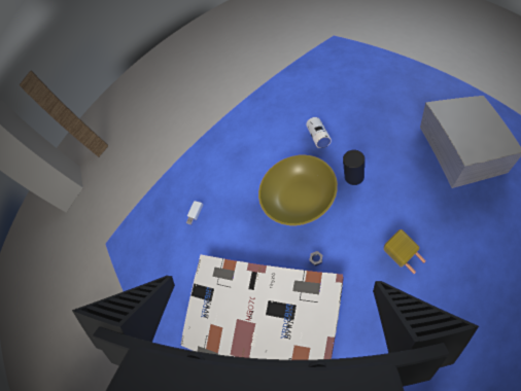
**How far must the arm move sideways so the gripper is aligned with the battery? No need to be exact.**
The side offset from the fingertips to the battery works out to 49 millimetres right.

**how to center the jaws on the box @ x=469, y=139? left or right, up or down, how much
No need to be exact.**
To center the box on the tool axis, the gripper moves 253 millimetres right and 63 millimetres up.

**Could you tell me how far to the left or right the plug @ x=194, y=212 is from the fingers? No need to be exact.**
The arm's lateral step to align the jaws with the plug @ x=194, y=212 is 155 millimetres left.

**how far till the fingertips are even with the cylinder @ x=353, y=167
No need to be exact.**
The approach depth from the fingertips to the cylinder @ x=353, y=167 is about 219 millimetres.

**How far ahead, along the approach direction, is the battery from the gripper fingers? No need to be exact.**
The forward distance from the fingertips along the gripper's axis to the battery is 302 millimetres.

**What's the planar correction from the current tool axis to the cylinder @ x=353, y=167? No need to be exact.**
Pointing the fingers straight at the cylinder @ x=353, y=167 calls for a shift of 88 millimetres right and 10 millimetres up.

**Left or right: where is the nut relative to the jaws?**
Aligning the TCP with the nut requires a shift to the right.

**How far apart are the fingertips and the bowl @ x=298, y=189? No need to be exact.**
From the fingertips, the distance to the bowl comes to 262 millimetres.

